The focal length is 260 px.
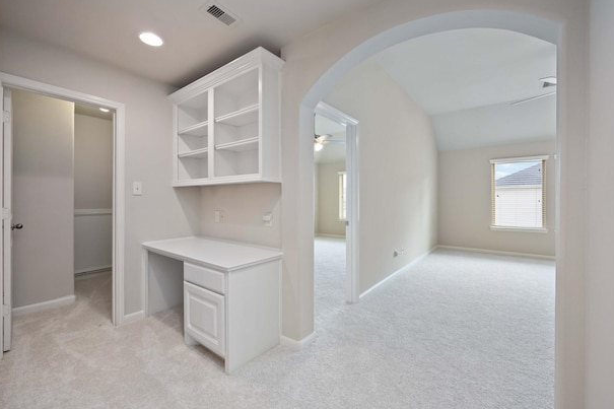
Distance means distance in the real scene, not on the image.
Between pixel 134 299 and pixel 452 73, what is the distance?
16.0 ft

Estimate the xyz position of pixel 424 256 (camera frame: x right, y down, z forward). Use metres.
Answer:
(2.43, 1.07, 5.37)

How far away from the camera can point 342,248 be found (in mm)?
6456

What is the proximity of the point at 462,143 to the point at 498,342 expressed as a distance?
5.05m

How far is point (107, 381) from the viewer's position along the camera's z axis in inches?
64.3

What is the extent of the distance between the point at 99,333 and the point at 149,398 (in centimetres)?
113

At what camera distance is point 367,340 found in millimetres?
2190

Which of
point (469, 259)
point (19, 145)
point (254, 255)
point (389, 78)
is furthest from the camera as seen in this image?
point (469, 259)

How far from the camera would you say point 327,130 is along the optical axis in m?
6.51

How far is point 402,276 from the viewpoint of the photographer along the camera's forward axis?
4.01 metres

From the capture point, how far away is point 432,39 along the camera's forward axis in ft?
9.46

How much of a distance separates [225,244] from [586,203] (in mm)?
2496

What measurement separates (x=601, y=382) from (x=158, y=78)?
3.64 m

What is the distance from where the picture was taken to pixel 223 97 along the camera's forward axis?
2415 millimetres

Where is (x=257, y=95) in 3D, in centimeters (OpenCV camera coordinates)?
(-46, -100, 237)

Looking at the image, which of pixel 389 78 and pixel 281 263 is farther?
pixel 389 78

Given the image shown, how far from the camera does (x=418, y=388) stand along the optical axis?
164cm

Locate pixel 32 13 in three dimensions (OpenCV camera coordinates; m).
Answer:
(-1.82, -1.27, 1.67)

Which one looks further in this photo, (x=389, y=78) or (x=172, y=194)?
(x=389, y=78)

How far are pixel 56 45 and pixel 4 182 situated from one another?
1.16 m

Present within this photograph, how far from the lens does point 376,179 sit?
3.46 m

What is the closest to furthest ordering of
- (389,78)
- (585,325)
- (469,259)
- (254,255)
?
1. (585,325)
2. (254,255)
3. (389,78)
4. (469,259)

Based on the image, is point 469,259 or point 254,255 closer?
point 254,255
